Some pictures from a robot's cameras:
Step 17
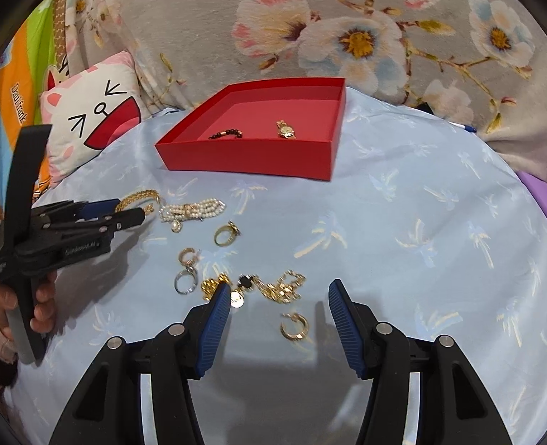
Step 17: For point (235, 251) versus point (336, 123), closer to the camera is point (235, 251).
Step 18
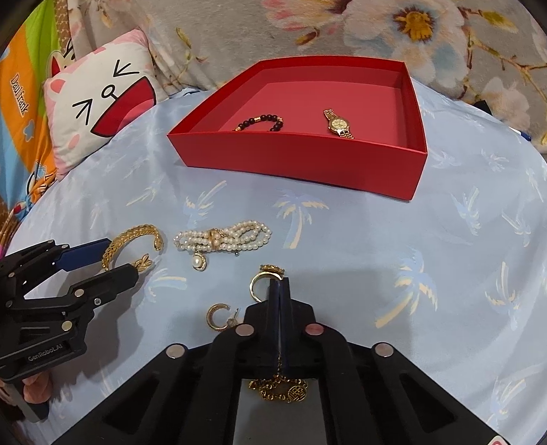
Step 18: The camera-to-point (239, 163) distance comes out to 20 cm.
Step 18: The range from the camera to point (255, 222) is 16 cm.
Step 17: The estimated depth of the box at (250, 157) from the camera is 24 cm.
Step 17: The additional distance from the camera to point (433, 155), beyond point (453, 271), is 10 cm.
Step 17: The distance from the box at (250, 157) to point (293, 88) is 24 cm.
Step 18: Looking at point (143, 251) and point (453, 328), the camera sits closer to point (453, 328).
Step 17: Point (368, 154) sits 26 cm from the camera.
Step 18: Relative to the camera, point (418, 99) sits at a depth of 23 cm.
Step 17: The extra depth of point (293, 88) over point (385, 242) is 20 cm.
